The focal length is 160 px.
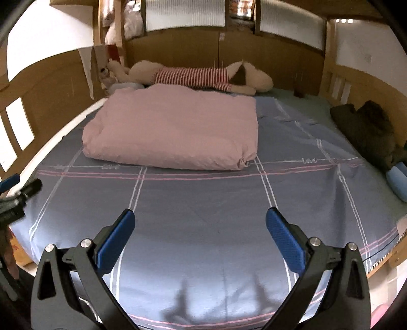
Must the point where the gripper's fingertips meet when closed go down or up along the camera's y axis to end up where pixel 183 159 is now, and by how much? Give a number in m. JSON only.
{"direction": "up", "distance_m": 0.051}

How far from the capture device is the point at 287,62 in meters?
1.027

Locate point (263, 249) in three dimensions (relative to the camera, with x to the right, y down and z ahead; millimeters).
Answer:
(115, 155, 247)

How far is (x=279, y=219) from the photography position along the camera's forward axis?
89 mm

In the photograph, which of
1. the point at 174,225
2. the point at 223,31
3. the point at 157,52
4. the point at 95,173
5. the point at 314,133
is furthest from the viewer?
the point at 157,52

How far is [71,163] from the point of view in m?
0.431

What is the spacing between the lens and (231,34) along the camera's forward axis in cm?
94.9

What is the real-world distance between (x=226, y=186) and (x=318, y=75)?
1579mm

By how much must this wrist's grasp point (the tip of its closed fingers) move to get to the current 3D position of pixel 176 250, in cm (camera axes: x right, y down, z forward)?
(-4.6, 11.7, 12.3)

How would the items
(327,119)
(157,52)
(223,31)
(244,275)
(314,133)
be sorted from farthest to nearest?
(157,52), (223,31), (327,119), (314,133), (244,275)

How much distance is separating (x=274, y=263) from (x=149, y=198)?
0.294m

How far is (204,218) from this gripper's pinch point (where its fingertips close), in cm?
18.9

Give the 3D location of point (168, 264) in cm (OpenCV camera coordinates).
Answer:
(-5.7, 17.3, 23.1)

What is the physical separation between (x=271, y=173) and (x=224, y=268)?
0.272 m

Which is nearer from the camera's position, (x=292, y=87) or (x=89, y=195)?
(x=89, y=195)

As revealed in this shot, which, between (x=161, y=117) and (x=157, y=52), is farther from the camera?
(x=157, y=52)

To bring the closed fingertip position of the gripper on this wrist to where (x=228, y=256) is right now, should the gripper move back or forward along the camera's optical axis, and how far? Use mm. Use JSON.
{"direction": "forward", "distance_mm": 113}

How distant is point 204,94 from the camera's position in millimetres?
495

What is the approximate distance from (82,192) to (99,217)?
0.116m

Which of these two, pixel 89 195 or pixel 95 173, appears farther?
pixel 95 173

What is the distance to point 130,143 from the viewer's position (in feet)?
1.199

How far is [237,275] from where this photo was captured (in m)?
0.214

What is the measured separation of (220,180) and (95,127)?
41.3cm

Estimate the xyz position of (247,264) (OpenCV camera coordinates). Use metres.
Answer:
(0.081, 0.174, 0.228)

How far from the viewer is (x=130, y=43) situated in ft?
3.254

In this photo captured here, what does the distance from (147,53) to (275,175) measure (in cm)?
139.9

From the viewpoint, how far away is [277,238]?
88 mm
